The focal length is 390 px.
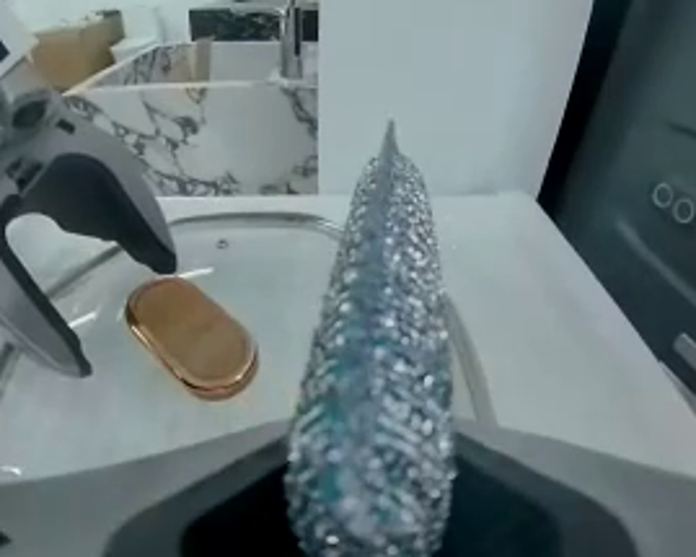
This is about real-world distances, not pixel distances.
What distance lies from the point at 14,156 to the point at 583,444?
339 millimetres

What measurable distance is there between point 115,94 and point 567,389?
0.749 metres

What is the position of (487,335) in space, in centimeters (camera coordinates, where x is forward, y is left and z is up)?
(25.0, -9.2, -3.9)

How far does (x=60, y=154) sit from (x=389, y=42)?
25.4 centimetres

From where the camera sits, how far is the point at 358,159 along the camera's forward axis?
1.180 feet

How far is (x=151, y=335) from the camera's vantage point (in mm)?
170

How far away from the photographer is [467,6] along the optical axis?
10.35 inches

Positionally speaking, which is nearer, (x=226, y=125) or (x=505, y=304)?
(x=505, y=304)

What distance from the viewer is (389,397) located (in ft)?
0.232

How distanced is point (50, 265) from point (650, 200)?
524mm

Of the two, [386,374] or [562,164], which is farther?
[562,164]

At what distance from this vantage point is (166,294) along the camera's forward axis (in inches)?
7.16

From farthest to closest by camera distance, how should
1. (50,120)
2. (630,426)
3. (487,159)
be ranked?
(487,159) → (630,426) → (50,120)

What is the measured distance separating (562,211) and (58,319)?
0.495 metres

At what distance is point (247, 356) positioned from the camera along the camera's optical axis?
0.165 metres

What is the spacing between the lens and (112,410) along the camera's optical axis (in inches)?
9.36

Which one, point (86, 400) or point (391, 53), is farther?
point (391, 53)

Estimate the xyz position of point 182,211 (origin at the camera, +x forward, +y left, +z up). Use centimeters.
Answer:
(31.6, 14.1, 5.4)

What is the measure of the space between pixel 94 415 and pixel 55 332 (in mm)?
92

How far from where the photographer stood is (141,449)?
0.227m

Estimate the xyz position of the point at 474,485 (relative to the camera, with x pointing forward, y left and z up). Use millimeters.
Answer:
(70, -24, -41)

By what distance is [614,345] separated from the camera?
0.222 m

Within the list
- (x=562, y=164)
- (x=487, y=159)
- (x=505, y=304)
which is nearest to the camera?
(x=505, y=304)
